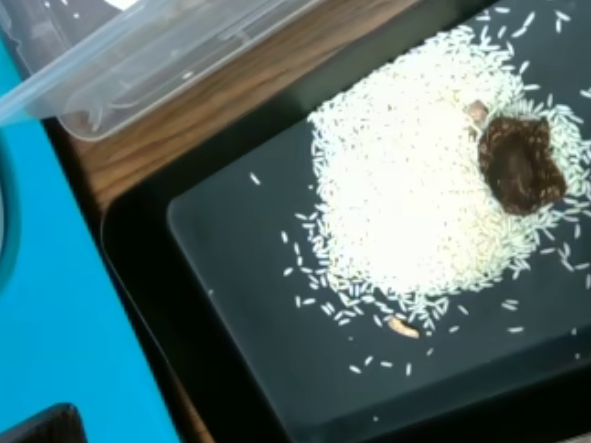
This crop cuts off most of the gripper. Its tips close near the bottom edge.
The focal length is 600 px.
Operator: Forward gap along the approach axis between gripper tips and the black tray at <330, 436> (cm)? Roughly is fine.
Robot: 18 centimeters
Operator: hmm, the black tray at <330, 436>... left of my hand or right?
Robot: left
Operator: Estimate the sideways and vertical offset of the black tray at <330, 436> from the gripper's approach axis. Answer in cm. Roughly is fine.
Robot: 2 centimeters left, then 18 centimeters down
